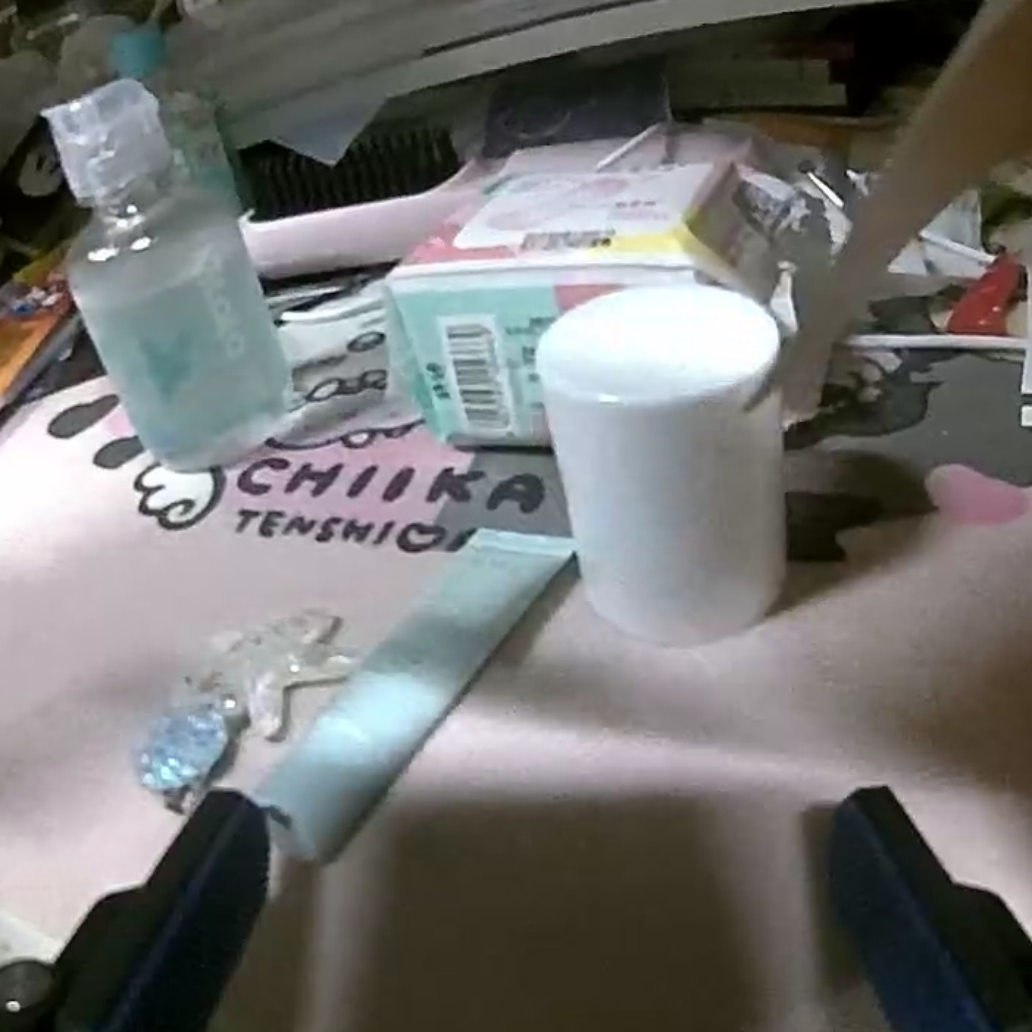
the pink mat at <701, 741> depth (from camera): 144 millimeters
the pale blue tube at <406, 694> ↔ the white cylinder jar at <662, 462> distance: 60 millimeters
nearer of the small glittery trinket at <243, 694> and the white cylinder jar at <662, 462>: The white cylinder jar
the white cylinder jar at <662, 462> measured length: 63 millimeters
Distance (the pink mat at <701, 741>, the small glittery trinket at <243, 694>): 87 millimeters
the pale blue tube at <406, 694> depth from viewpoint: 154 millimeters
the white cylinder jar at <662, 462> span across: 36 millimeters
